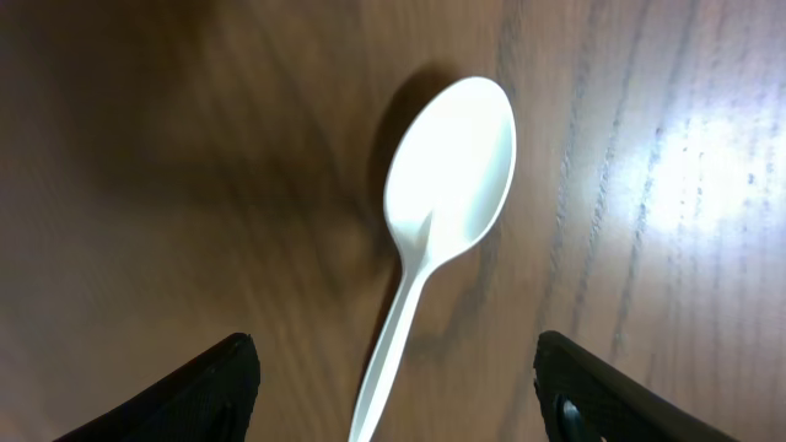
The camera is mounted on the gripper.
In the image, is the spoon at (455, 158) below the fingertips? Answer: no
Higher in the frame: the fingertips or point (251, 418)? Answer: the fingertips
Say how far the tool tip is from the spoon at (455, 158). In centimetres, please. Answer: approximately 6.6 centimetres
